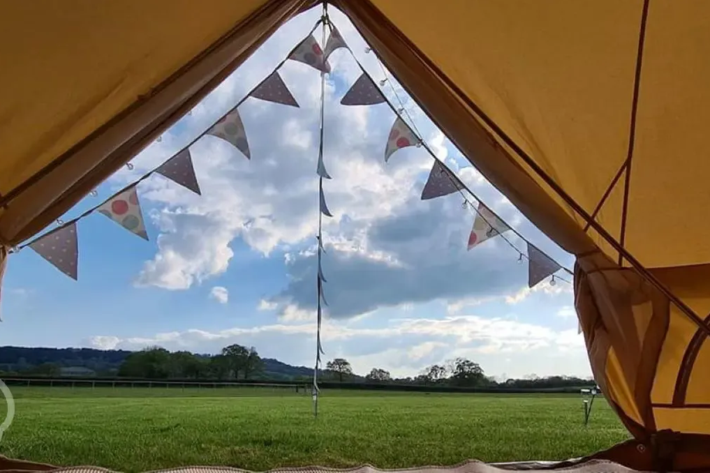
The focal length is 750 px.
Teleop here, how wide is the triangular bunting flag at (60, 248) so I can set the jaws, in centimetres? No need to be exact. Don't use digits. -> fourteen centimetres
Quick one: depth of the triangular bunting flag at (60, 248), in centimetres? No need to be exact. Don't use digits. -> two hundred eighty-seven centimetres
